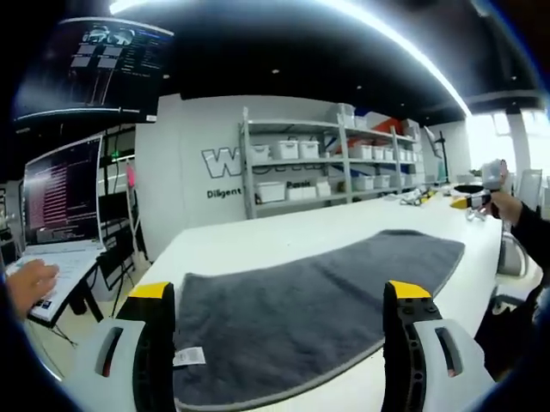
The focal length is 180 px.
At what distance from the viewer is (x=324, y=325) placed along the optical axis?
0.727 ft

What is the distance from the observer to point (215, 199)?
105.16 inches

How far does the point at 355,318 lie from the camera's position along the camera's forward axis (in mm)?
223

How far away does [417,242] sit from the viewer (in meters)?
0.439

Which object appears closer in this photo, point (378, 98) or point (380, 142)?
point (378, 98)

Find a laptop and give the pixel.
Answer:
(51,214)

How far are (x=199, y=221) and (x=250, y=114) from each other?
1.911 m

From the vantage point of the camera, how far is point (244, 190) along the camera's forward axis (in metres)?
2.813

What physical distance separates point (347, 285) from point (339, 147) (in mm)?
3379

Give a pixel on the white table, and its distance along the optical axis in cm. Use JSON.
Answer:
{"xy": [284, 236], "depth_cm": 72.3}

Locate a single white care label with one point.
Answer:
[189, 356]

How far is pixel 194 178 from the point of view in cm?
253.8

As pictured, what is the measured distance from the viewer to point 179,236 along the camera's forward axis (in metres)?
0.868

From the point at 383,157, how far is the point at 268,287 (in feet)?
11.563

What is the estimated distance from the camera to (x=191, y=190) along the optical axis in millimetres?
2528

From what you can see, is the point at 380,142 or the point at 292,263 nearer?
the point at 292,263

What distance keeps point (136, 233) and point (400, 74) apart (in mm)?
5022

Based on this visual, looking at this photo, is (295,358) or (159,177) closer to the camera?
(295,358)

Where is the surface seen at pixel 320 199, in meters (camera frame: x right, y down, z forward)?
(0.632, -0.090, 2.721)

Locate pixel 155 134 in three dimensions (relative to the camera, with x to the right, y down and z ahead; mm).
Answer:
(-1841, -1071, 2146)
